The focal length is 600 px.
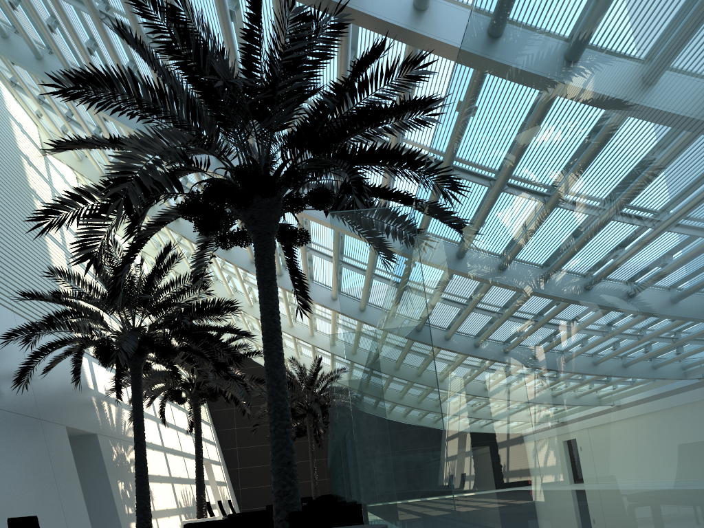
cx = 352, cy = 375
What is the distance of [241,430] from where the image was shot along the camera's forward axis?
36.9 m

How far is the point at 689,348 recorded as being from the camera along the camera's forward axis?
1096 mm

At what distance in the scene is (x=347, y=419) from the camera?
6199 millimetres

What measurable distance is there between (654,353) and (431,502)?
220cm

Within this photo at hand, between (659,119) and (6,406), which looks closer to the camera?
(659,119)

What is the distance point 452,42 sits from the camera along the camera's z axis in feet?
23.3

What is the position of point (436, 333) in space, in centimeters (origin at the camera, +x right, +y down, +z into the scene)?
(46, -23, 331)

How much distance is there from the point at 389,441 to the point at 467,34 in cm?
198

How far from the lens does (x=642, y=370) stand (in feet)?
4.13

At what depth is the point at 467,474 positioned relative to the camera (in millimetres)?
2900

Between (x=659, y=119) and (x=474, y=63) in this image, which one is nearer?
(x=659, y=119)

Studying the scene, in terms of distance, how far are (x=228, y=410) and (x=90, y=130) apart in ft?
74.0

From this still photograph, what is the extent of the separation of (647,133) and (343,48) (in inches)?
323

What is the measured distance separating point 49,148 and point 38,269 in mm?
6472

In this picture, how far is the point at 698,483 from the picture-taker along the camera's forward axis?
111 cm

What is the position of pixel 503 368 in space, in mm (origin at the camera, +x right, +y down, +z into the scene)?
(553, -27, 2187)

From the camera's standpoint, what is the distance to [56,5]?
10.8 metres

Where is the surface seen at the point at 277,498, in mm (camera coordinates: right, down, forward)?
(-807, 1326, 6485)

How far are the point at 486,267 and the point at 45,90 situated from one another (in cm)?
1711

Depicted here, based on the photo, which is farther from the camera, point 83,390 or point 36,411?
point 83,390

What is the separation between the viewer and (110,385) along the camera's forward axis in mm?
17562

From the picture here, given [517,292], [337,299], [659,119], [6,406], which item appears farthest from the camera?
[337,299]

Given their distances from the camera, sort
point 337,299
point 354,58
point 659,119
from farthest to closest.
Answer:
1. point 337,299
2. point 354,58
3. point 659,119
